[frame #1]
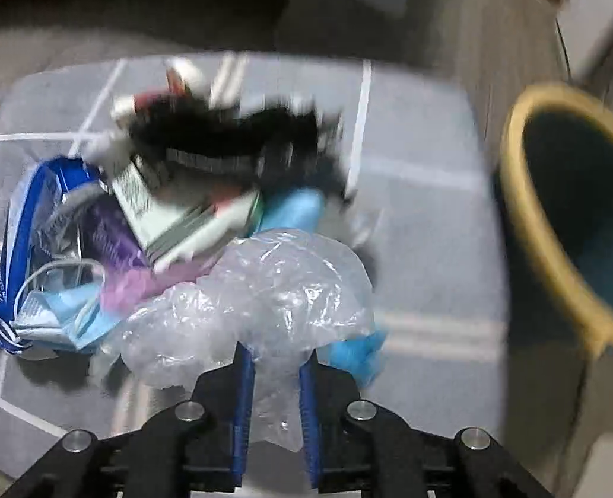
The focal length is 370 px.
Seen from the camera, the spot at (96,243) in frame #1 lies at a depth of 219 mm.
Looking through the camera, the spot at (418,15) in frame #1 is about 724 mm away.
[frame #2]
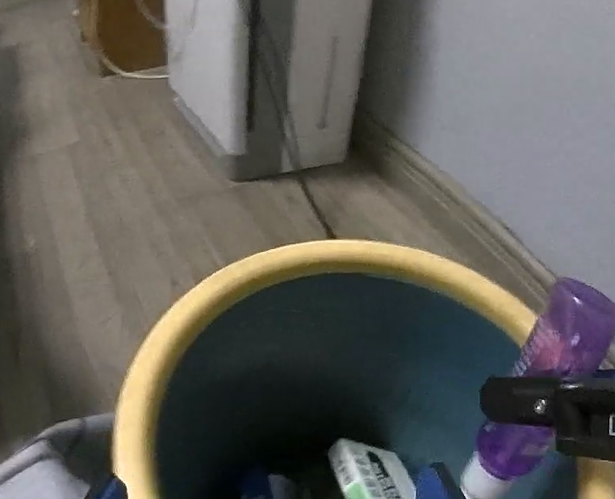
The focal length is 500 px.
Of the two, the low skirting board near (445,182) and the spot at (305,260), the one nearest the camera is the spot at (305,260).
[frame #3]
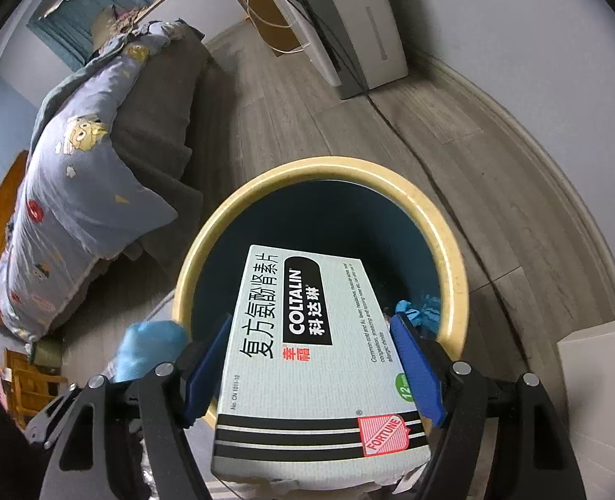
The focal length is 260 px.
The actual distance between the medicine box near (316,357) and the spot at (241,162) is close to 727 mm.
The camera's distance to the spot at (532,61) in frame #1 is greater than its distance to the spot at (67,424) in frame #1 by 523 mm.
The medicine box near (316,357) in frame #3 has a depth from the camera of 92 mm.
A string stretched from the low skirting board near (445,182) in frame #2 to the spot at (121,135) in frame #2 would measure 634 mm.
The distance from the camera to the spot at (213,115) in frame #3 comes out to 975 mm.
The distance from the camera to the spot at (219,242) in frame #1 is 193 mm.
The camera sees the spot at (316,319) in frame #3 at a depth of 110 mm.
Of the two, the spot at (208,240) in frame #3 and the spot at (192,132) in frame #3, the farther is the spot at (192,132) in frame #3.
